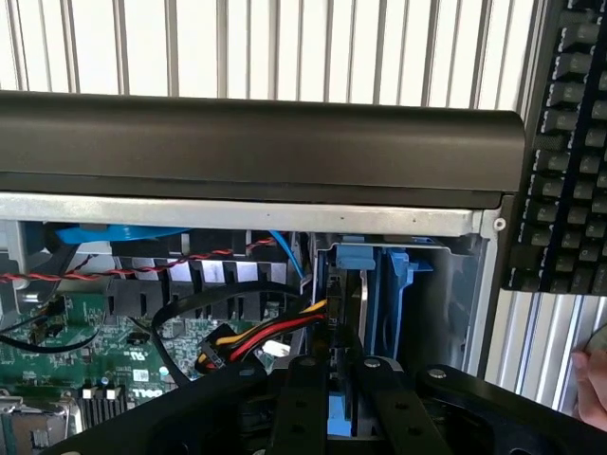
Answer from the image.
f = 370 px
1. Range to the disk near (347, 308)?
~6.7 inches
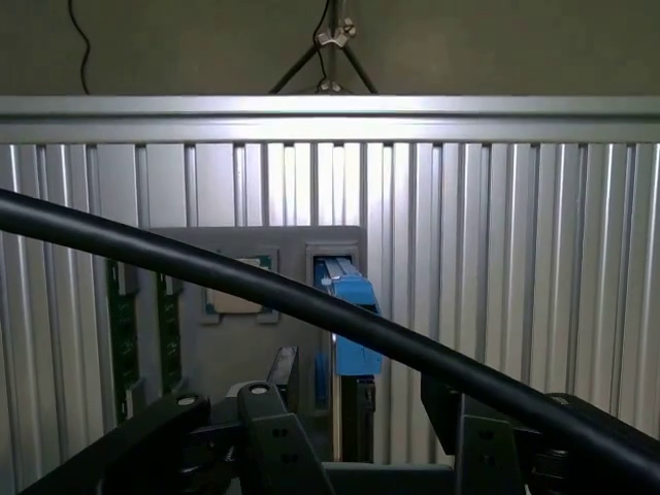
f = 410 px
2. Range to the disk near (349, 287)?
~6.8 inches
